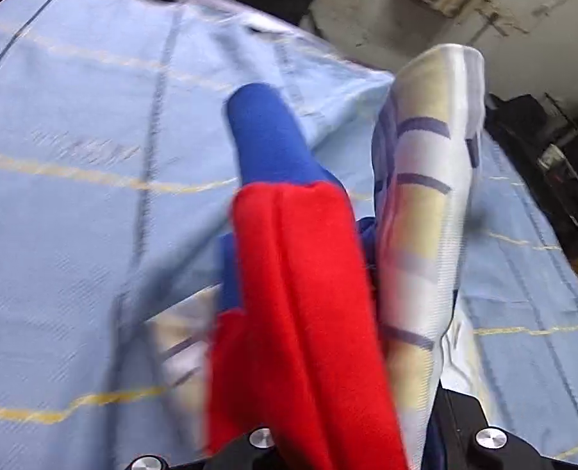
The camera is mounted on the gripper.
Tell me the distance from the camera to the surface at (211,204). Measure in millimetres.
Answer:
284 mm
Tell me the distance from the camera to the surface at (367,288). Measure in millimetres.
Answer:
77 mm
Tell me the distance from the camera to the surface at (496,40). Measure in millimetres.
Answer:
1314 mm
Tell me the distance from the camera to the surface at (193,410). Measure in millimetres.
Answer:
183 mm
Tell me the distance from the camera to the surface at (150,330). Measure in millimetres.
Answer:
208 mm
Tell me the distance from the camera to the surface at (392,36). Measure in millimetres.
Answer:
1325 mm
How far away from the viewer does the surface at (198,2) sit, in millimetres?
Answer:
483 mm
